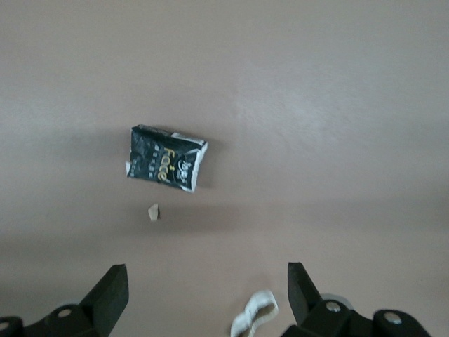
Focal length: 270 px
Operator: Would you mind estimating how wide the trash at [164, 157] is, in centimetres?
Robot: 5.1 cm
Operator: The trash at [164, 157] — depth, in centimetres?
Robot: 27.0 cm
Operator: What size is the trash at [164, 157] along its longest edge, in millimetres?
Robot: 71 mm
